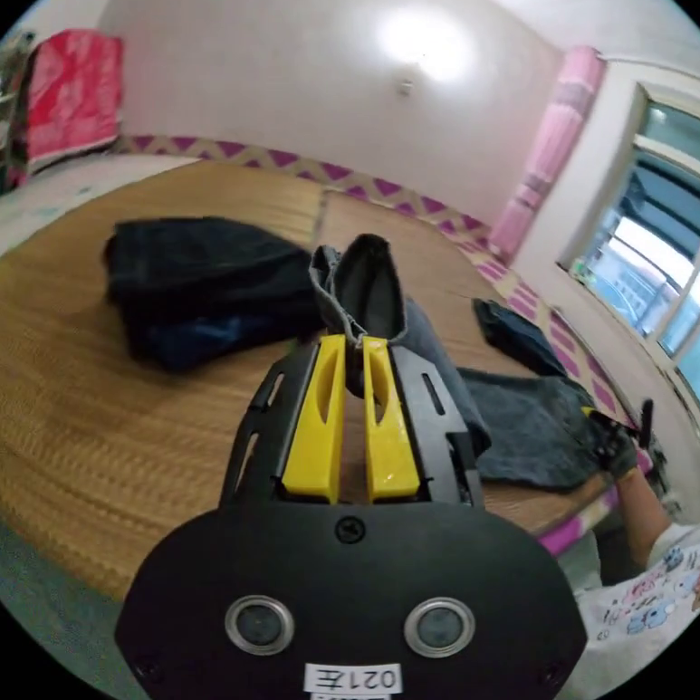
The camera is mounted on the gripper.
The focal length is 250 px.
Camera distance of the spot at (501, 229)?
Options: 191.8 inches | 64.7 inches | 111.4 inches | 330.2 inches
64.7 inches

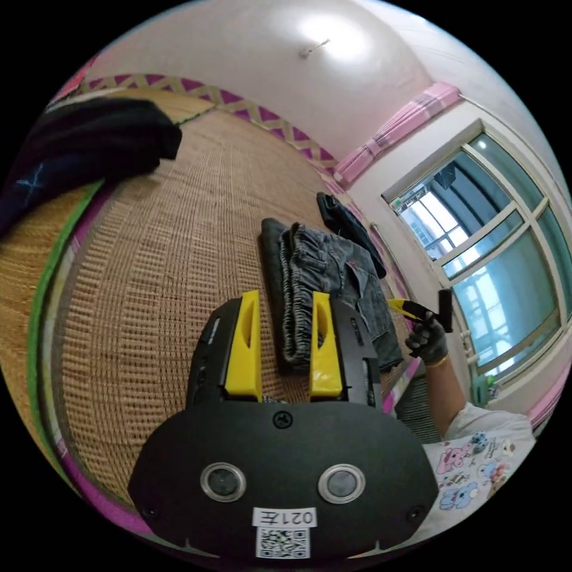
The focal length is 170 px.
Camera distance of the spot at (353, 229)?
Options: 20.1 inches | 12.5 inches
20.1 inches

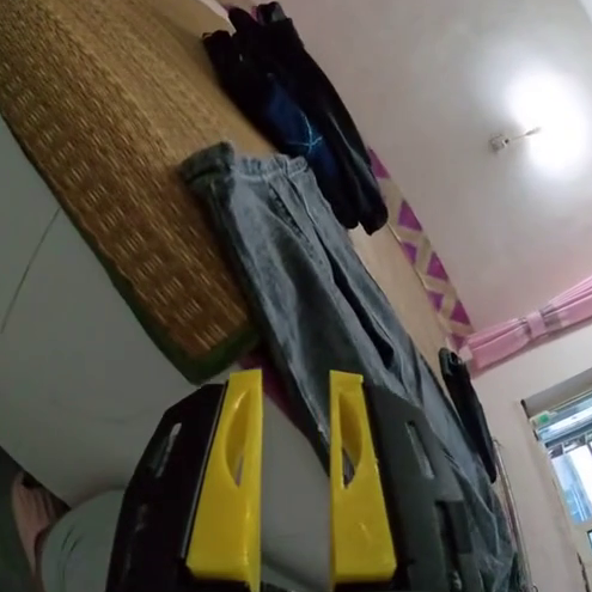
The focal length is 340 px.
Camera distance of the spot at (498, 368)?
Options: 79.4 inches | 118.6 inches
79.4 inches

